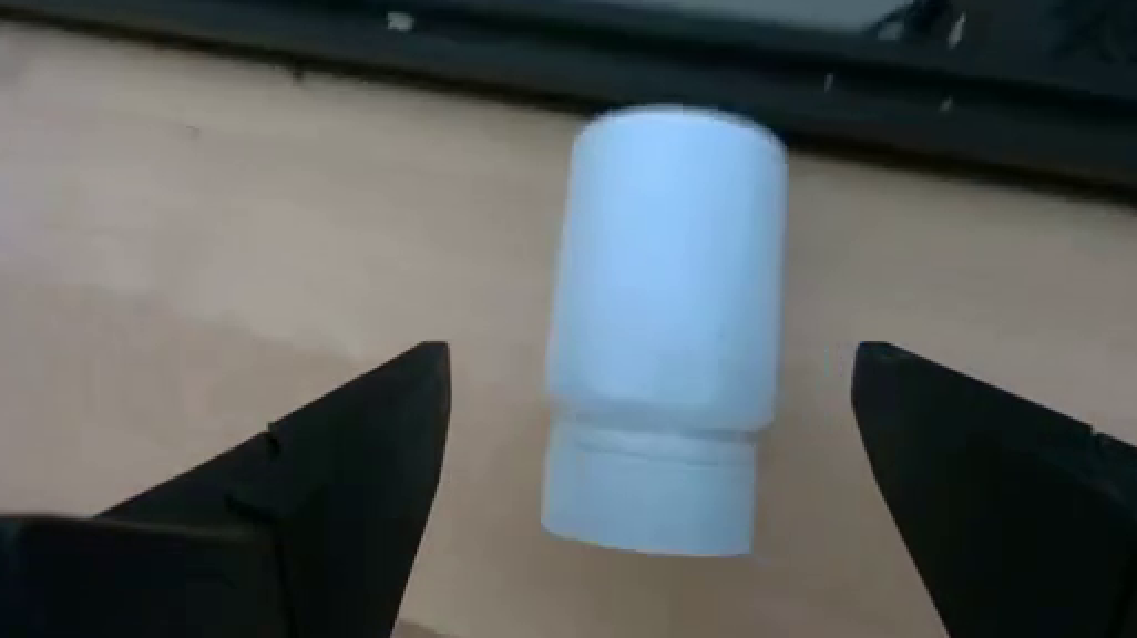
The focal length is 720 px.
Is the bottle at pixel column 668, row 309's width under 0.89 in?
no

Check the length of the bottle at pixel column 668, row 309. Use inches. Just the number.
3

